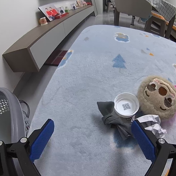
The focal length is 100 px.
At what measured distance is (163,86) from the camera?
0.109 meters

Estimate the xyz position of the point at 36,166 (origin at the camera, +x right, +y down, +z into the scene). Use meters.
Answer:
(-0.080, 0.115, 0.095)

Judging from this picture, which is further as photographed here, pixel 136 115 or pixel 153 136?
pixel 136 115

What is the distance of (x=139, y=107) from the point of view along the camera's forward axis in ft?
0.426

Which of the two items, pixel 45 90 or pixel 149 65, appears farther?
pixel 149 65

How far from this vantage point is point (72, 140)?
0.121m

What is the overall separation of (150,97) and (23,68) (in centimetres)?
76.4

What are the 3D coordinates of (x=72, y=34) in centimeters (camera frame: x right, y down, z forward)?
(-26.2, -86.7, 139.8)

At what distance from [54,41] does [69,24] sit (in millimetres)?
392

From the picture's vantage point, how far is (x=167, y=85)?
10.7 centimetres

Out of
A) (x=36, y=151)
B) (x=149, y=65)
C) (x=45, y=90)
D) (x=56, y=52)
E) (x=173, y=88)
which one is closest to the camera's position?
(x=36, y=151)

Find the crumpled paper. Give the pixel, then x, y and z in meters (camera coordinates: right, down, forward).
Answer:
[153, 126], at (0.081, 0.047, 0.094)

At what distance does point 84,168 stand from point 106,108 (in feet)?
0.292

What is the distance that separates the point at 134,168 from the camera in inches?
3.43

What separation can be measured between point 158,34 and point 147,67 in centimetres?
139.6

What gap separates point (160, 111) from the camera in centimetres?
10.1

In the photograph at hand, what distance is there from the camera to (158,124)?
3.67 inches

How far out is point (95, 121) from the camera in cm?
13.8
